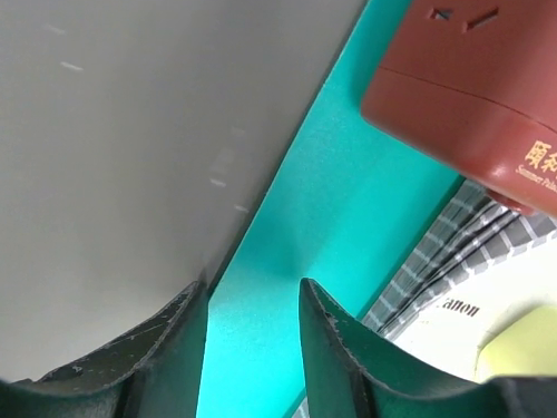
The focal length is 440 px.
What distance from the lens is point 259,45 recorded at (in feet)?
0.39

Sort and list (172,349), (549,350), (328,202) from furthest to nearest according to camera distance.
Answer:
1. (549,350)
2. (328,202)
3. (172,349)

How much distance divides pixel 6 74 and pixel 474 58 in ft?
0.36

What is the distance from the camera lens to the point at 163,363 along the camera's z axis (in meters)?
0.08

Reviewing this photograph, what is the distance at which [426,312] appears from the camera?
0.544 feet

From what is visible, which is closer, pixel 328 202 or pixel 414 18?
pixel 414 18

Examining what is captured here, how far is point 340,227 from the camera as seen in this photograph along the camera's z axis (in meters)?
0.15

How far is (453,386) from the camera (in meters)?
0.06

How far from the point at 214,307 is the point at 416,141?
86mm

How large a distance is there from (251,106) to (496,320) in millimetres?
141

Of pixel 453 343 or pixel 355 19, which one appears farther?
pixel 453 343

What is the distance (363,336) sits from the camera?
9.4cm

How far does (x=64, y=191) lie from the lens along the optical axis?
0.12 m

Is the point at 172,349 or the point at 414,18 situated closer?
the point at 172,349

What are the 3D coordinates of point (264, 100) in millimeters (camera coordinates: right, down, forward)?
(-4, -31, 126)

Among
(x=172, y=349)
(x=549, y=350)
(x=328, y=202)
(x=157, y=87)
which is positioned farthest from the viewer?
(x=549, y=350)

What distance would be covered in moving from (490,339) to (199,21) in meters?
0.17

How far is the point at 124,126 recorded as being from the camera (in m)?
0.12

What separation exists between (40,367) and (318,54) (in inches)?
5.26

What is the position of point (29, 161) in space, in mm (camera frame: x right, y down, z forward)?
(-66, -13, 113)

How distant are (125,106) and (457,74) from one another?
0.271 feet

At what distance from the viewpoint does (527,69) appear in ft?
0.30

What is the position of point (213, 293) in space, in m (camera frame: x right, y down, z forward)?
(-0.022, 0.029, 0.148)
